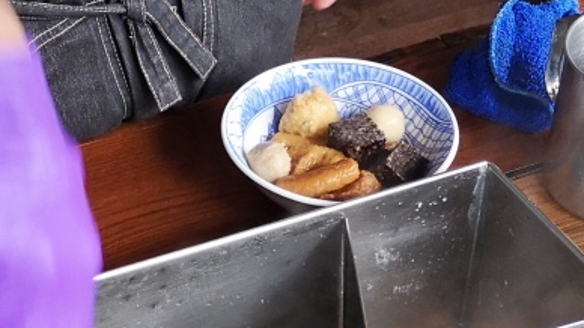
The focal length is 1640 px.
- What is the true length of the blue and white ceramic bowl located at x=349, y=100, not its size in pixels? Roughly is fine.
- approximately 15 cm
- Depth reading at the blue and white ceramic bowl located at x=349, y=100? Roughly is fine.
- approximately 108 cm
